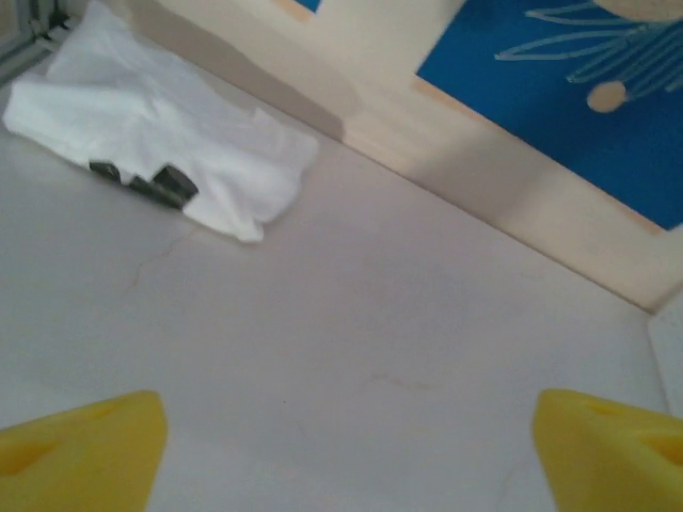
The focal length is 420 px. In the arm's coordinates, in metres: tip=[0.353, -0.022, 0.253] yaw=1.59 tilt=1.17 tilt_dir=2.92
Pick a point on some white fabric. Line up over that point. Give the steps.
White fabric: at (122, 101)
Where the gripper would land: below the picture
Gap right in the picture: about -0.117 m
Gap up in the picture: about 0.289 m
Picture right, in the arm's axes = (cos(yaw), sin(yaw)) = (cos(1.59), sin(1.59)) = (-0.019, 1.000)
Picture up, in the arm's axes = (-sin(yaw), cos(yaw)) = (-1.000, -0.019)
Move = gap right * picture right + gap up * picture up = -0.117 * (-0.019, 1.000) + 0.289 * (-1.000, -0.019) = (-0.287, -0.122) m
Goal = tip + move = (0.353, -0.022) + (-0.287, -0.122) = (0.066, -0.144) m
Length of the move = sqrt((-0.287)^2 + (-0.122)^2) = 0.312 m
Already lined up (within 0.02 m)? 0.312 >= 0.02, so no
